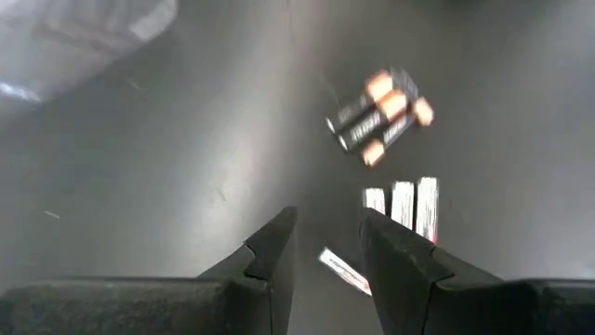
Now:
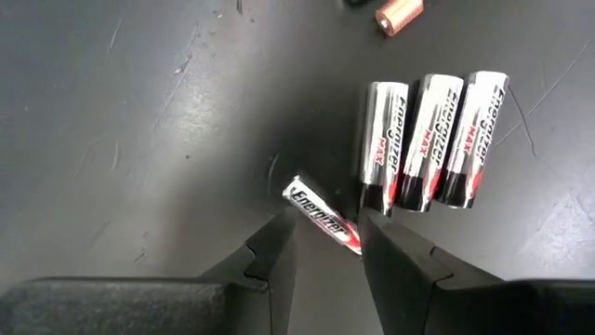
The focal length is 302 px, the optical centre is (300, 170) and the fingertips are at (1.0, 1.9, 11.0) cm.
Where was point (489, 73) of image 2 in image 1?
[427, 177]
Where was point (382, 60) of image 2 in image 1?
[368, 179]
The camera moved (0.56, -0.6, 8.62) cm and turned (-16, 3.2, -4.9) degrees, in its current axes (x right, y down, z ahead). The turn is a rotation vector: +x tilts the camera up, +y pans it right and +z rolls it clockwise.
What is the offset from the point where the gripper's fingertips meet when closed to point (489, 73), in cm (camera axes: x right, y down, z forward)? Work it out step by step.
Same point in image 1: (427, 177)
Lens distortion: small
Without the rotation = (427, 177) rotated by (16, -3.2, 4.9) degrees = (413, 102)
Parallax in x = 413 - 489 = -76 px
Pixels from centre = 413 - 300 = 113 px
Depth = (focal length · move right - pixels from centre · move ahead) / parallax = (302 · 0.56 - 113 · 8.62) / (-76) = (169.12 - 974.06) / (-76) = -804.94 / (-76) = 10.6 cm
Right of the camera = (x - centre x) · depth / focal length = (489 - 300) · 10.6 / 302 = 6.6 cm
Down from the camera = (y - centre y) · depth / focal length = (73 - 170) · 10.6 / 302 = -3.4 cm
Offset = (right, down, depth) - fingertips = (6.6, -3.4, 10.6) - (1.0, 1.9, 11.0) = (5.6, -5.3, -0.4) cm
Between the fingers? no
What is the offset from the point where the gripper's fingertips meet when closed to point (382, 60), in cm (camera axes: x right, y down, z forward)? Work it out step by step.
Same point in image 1: (368, 179)
Lens distortion: small
Without the rotation = (368, 179) rotated by (16, -3.2, 4.9) degrees = (355, 99)
Parallax in y = 99 - 60 = 39 px
Pixels from centre = 99 - 170 = -71 px
Depth = (focal length · move down - pixels from centre · move ahead) / parallax = (302 · (-0.6) - (-71) · 8.62) / 39 = (-181.2 - (-612.02)) / 39 = 430.82 / 39 = 11.0 cm
Right of the camera = (x - centre x) · depth / focal length = (382 - 300) · 11.0 / 302 = 3.0 cm
Down from the camera = (y - centre y) · depth / focal length = (60 - 170) · 11.0 / 302 = -4.0 cm
Offset = (right, down, depth) - fingertips = (3.0, -4.0, 11.0) - (1.0, 1.9, 11.0) = (2.0, -5.9, 0.0) cm
Between the fingers? no
